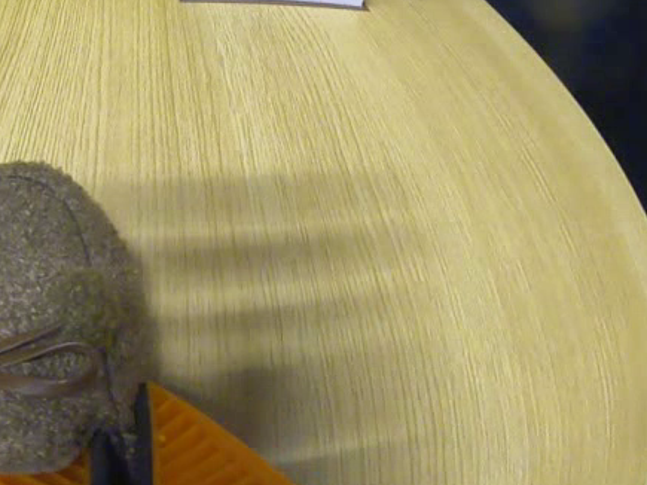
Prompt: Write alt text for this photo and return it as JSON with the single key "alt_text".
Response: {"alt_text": "A fuzzy grey-brown item with a thin brown strap beside an orange gripper finger, on a pale wood-grain surface with a curved edge."}

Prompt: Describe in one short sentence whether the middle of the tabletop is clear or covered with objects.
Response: The middle of the tabletop is clear, with only shadows falling across it.

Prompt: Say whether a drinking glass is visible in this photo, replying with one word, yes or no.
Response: No

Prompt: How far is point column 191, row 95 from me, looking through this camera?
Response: 10.4 inches

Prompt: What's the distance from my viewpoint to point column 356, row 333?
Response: 8.2 inches

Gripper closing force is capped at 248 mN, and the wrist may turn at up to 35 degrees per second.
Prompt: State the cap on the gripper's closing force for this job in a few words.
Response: 248 mN

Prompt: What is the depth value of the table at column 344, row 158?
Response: 10.4 inches

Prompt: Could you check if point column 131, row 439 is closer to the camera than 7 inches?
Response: yes

